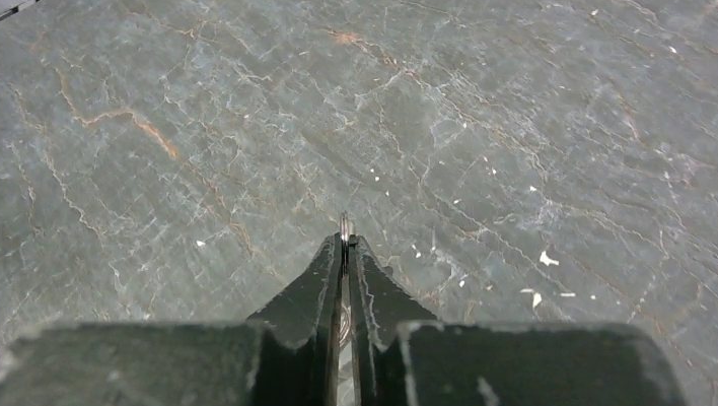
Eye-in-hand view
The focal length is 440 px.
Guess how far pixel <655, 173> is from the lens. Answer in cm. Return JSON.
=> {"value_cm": 27.0}
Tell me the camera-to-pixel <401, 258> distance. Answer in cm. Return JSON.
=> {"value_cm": 27.7}
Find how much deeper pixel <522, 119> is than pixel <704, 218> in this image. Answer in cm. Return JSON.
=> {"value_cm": 4.6}
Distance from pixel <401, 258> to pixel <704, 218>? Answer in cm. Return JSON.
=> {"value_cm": 17.6}
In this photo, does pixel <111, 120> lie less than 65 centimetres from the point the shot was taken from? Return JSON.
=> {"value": true}
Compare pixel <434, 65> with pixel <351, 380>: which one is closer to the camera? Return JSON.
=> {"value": "pixel <351, 380>"}
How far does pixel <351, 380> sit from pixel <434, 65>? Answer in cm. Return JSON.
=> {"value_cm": 22.9}
